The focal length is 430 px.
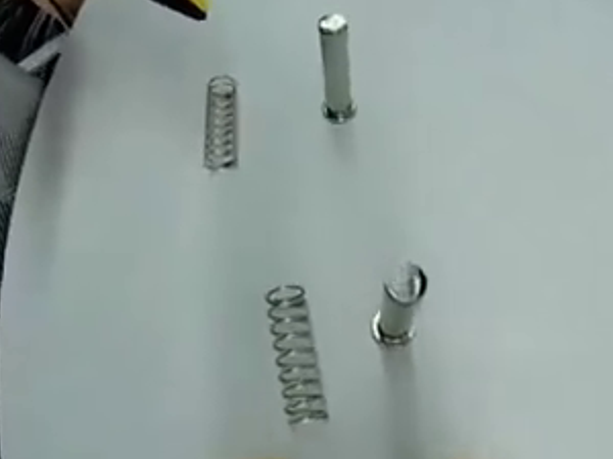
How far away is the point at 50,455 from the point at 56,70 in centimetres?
27.5

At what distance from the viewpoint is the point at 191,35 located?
0.912 ft

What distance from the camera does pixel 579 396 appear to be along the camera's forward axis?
5.70 inches

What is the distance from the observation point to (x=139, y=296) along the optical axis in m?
0.19

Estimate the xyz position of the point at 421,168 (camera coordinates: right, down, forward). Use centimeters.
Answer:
(5.5, -3.1, 20.5)

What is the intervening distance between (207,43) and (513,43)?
8.06 inches

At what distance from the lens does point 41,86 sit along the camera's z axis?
26.8cm

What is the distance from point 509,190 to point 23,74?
0.33 m

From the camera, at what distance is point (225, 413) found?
0.16 m

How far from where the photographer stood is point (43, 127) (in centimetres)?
25.3

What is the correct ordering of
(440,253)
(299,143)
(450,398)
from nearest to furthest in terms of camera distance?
(450,398) < (440,253) < (299,143)

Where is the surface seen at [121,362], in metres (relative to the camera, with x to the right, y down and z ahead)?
(-0.082, 0.055, 0.171)

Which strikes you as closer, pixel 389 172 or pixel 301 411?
pixel 301 411

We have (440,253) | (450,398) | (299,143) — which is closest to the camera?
(450,398)

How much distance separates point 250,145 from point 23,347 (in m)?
0.16

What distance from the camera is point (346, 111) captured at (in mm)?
219

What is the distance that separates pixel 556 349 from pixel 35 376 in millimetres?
240

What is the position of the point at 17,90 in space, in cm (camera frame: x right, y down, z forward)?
(-20.7, -10.8, 25.0)

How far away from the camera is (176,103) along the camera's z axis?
24.4cm

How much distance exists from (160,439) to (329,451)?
69 millimetres

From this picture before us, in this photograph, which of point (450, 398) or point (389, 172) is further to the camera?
point (389, 172)

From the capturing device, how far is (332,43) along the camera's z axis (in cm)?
17.0

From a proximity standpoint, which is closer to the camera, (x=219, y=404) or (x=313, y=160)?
(x=219, y=404)
